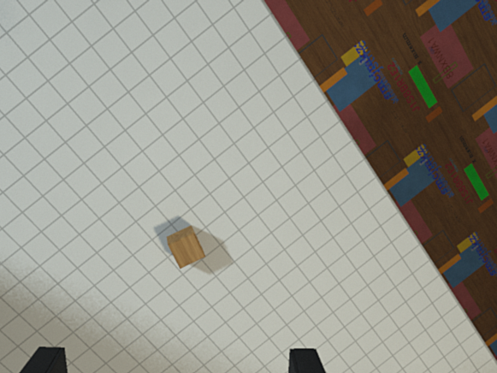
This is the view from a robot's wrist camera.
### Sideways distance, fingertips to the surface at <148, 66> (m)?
left by 0.046 m

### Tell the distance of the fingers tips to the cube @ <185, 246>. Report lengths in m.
0.229 m

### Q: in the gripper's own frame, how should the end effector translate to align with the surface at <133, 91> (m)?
left by 0.059 m, then up by 0.066 m

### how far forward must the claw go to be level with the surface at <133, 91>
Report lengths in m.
0.247 m

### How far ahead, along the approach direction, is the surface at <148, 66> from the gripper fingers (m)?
0.250 m

